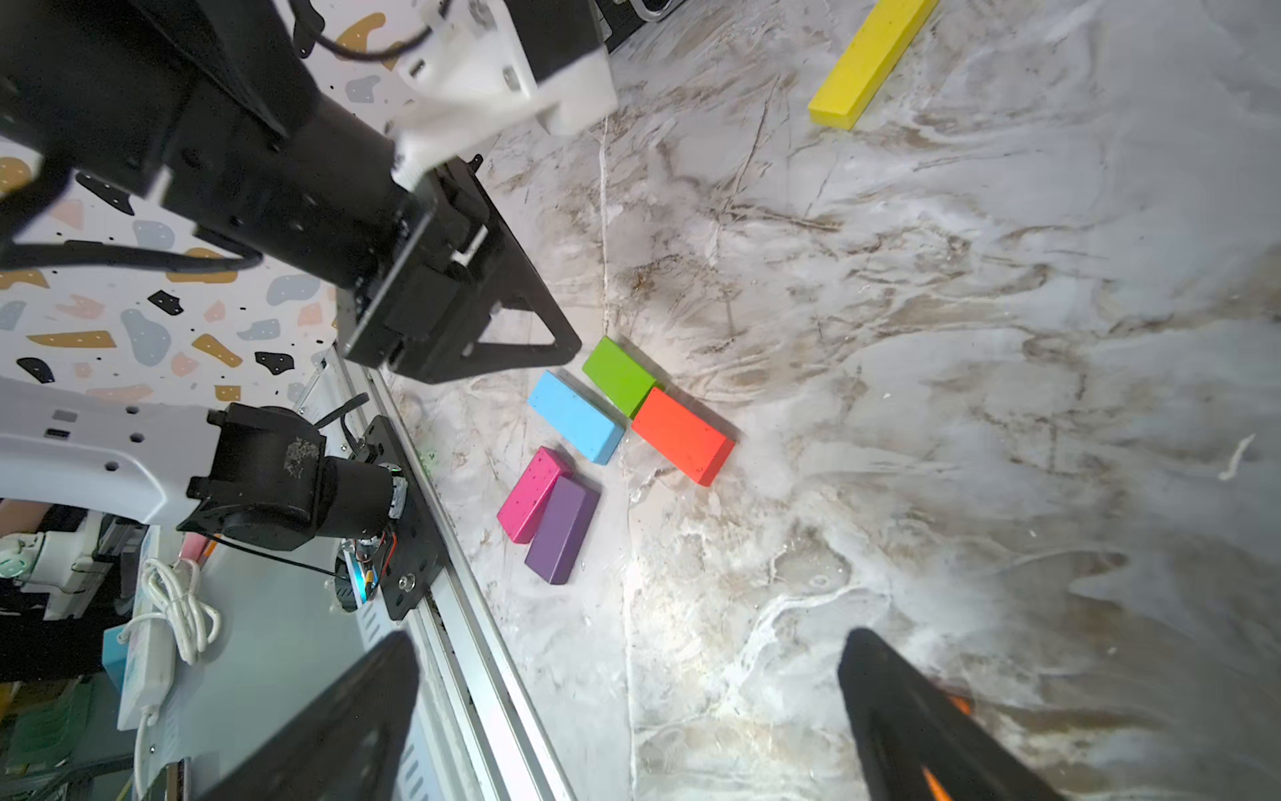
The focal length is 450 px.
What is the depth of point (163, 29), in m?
0.112
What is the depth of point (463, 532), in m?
0.364
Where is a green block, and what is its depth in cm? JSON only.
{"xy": [611, 368], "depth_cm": 31.1}
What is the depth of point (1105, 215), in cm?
19.8
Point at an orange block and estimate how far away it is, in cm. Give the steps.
Location: (669, 426)
Endpoints: (640, 408), (721, 466)
Size in pixels = √((721 - 640)² + (466 - 408)²) = 100 px
Real size ≈ 6.2 cm
Distance = focal length × real size / size in pixels = 450 × 6.2 / 100 = 27.9 cm
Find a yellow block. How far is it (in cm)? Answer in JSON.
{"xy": [887, 31], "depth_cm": 26.8}
